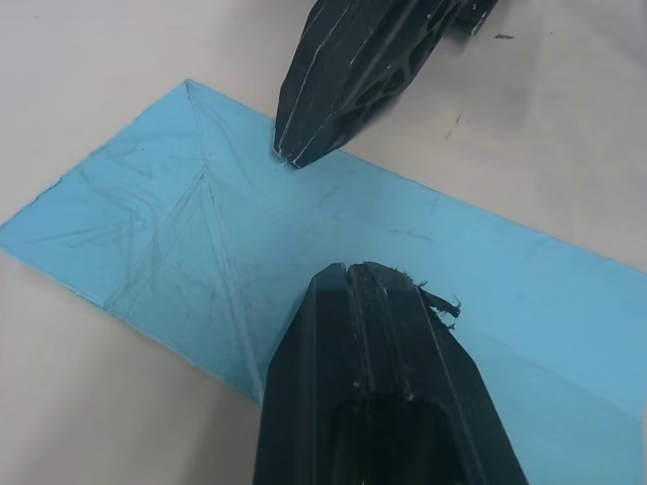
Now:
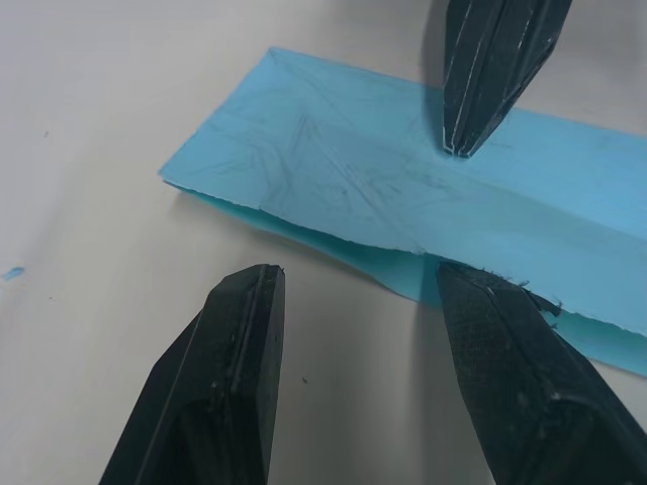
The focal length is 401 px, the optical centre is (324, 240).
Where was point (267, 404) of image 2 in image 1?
on the gripper
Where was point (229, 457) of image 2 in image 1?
on the gripper
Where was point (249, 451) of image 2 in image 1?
on the gripper
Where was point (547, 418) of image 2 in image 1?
on the gripper
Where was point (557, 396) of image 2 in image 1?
on the gripper
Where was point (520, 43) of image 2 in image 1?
moved
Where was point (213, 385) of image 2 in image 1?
on the gripper
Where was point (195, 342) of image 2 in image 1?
on the gripper
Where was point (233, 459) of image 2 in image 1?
on the gripper
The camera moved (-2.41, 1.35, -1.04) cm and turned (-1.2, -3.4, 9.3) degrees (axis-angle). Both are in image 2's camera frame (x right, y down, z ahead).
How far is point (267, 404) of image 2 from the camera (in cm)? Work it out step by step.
Match in image 1: it moves with the camera, so can't triangulate
Estimated depth ≈ 6.7 cm
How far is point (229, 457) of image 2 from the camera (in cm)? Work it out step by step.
Match in image 1: it moves with the camera, so can't triangulate
Estimated depth ≈ 6.0 cm
